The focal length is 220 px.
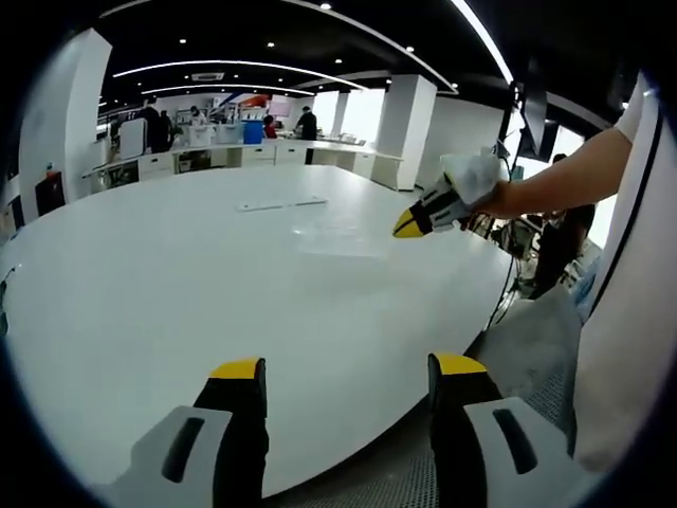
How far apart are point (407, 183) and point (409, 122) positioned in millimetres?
1289

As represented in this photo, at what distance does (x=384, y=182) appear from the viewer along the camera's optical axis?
13.849 feet

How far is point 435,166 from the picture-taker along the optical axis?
4384mm

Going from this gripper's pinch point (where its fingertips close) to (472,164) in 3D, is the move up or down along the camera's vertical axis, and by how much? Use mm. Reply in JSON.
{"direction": "up", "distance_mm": 163}

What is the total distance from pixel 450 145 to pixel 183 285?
5.060 m

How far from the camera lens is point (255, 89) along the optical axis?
5.045 metres

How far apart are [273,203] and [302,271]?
0.327 meters

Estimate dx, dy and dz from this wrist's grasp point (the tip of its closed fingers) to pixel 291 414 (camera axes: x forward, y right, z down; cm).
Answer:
(5.0, -5.0, 10.7)

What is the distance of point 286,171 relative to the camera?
1.000 metres

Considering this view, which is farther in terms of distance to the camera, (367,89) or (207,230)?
(367,89)

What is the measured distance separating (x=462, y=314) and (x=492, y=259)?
338mm

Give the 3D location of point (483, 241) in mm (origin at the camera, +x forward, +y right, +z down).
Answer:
(686, 497, -43)

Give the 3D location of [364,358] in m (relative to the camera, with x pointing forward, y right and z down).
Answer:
(0.252, 0.024, 0.127)

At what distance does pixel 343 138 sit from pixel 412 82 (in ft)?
7.239

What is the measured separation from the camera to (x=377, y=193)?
0.915 m

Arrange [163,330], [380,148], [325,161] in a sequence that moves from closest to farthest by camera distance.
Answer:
[163,330]
[325,161]
[380,148]

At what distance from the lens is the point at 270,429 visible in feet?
0.510

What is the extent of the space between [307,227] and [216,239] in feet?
0.706

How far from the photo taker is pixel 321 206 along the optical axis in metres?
0.660

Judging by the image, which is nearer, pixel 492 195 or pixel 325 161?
pixel 492 195

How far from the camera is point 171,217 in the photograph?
454 millimetres

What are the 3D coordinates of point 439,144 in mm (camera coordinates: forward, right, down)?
(4158, 2078, -2392)

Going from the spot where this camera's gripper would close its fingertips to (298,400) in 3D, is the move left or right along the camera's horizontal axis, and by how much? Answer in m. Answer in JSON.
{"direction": "left", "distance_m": 0.044}

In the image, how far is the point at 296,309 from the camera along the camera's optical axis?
0.302 m

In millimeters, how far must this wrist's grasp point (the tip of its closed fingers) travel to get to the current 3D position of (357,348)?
156

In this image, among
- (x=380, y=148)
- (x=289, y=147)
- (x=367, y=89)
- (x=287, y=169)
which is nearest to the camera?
(x=287, y=169)

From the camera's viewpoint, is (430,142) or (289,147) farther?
(430,142)
